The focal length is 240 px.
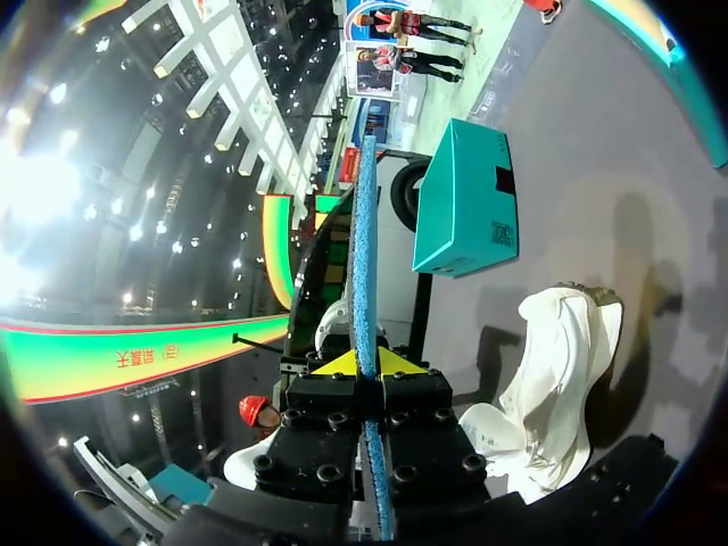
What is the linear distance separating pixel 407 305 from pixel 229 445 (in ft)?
23.90

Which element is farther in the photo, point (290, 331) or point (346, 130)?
point (346, 130)

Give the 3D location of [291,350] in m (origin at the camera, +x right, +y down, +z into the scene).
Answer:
(-0.920, 1.054, 2.624)

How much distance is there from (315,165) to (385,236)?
560.7 cm

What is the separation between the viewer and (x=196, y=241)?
4.99m

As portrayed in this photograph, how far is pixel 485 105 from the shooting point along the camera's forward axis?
21.51 inches

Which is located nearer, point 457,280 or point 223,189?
point 457,280

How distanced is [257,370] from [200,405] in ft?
7.04

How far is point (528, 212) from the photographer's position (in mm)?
364

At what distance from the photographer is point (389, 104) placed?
19.715 ft

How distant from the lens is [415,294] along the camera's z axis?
2.71 meters

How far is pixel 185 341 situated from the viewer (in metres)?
4.43

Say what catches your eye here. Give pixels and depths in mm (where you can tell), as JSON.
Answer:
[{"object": "shoe", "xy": [556, 363], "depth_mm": 159}, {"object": "teal box", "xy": [462, 206], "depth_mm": 399}, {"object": "insole", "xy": [364, 251]}]

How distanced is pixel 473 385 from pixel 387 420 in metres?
0.51

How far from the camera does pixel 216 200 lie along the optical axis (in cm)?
539.4

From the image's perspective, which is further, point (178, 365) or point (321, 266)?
point (178, 365)

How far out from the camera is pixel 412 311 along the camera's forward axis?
8.764 ft

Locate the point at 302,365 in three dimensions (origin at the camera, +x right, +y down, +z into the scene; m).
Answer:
(-0.060, 0.092, 0.194)
